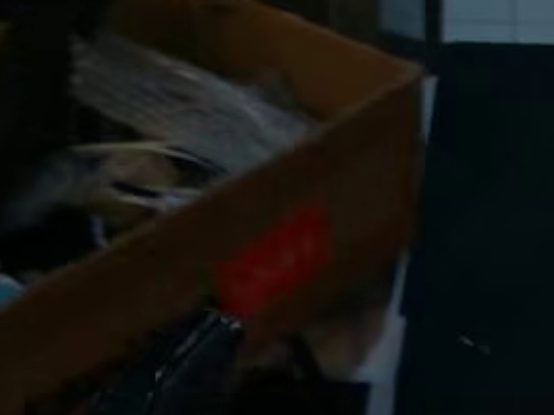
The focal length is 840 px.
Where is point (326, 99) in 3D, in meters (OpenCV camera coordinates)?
(0.044, -0.095, 0.739)

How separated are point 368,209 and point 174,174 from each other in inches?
5.86

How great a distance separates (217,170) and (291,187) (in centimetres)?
9.0

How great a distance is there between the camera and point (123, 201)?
60.6 cm

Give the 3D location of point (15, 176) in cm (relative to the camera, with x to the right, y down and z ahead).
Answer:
(-18.6, -2.2, 65.0)

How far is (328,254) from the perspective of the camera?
64.4 centimetres

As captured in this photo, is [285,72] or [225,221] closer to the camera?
[225,221]

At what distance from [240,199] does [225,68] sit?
312mm

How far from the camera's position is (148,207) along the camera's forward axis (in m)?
0.603

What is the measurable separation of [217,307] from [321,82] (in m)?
0.248

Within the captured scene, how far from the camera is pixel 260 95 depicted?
0.741 m

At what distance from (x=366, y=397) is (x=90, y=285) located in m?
0.643

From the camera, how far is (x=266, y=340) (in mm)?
638

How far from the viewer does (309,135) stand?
57.4 cm

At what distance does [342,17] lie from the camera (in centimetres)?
90.3

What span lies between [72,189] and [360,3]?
0.390 m

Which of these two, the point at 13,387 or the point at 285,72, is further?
the point at 285,72

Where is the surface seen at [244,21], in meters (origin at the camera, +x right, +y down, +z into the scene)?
(-0.028, -0.170, 0.786)

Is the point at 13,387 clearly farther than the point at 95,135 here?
No

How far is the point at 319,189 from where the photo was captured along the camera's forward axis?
0.601 meters

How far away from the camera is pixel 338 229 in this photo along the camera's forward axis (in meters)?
0.639
